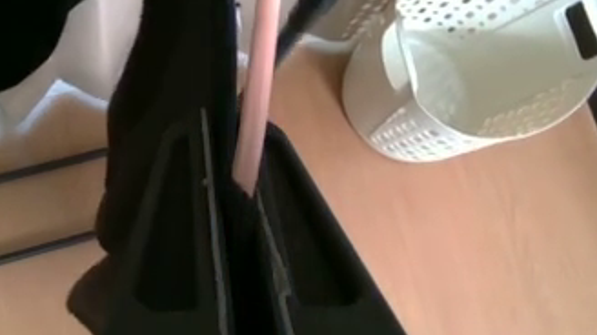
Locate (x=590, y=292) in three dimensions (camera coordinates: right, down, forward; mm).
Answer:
(640, 280, 1493)

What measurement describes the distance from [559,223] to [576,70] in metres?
0.411

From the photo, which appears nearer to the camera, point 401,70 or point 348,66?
point 401,70

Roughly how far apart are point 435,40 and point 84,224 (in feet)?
2.973

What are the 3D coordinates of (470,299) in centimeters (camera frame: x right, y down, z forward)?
(36.2, 28.7, 139.8)

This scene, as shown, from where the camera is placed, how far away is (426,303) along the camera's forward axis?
1366 mm

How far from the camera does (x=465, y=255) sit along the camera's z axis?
1.418 meters

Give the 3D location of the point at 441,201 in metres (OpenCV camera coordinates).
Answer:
(0.310, 0.075, 1.431)

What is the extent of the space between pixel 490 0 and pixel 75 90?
89.3cm

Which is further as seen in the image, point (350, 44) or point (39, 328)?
point (350, 44)

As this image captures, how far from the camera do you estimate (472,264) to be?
141.9cm

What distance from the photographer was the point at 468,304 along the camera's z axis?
139.5 cm

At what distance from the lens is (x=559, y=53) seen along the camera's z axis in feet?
4.255

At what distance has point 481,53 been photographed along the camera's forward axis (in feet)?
4.737

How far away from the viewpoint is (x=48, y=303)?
111.6 centimetres

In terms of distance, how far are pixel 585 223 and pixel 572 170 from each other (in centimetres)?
12.6

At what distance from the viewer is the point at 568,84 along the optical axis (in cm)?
125.7

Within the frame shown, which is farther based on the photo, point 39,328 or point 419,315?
point 419,315

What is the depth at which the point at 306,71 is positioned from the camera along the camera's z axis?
1.404 m

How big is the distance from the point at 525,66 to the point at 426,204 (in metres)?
0.356

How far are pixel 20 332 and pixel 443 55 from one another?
1.118m
